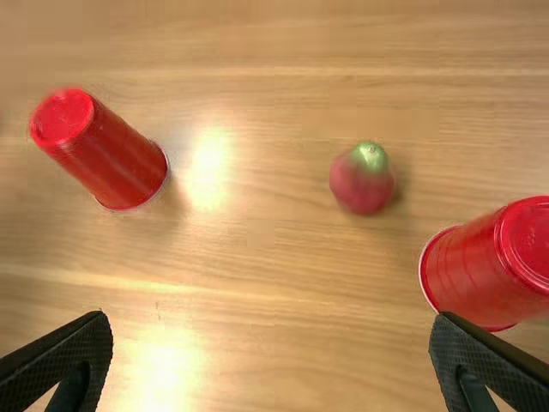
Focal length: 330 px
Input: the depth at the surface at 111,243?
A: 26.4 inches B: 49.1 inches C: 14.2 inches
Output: C
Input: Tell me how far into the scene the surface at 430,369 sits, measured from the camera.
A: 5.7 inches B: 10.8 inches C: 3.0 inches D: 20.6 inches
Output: B
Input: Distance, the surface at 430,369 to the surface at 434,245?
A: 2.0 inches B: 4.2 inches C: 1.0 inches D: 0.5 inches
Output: B
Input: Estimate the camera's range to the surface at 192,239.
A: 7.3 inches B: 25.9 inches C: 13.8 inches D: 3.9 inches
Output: C
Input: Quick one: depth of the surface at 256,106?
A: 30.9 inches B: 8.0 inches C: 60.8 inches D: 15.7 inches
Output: D
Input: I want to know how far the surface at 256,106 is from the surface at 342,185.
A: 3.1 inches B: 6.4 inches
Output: B
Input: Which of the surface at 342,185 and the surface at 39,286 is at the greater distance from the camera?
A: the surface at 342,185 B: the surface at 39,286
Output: B
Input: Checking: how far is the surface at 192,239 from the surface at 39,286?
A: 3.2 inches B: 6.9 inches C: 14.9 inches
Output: B
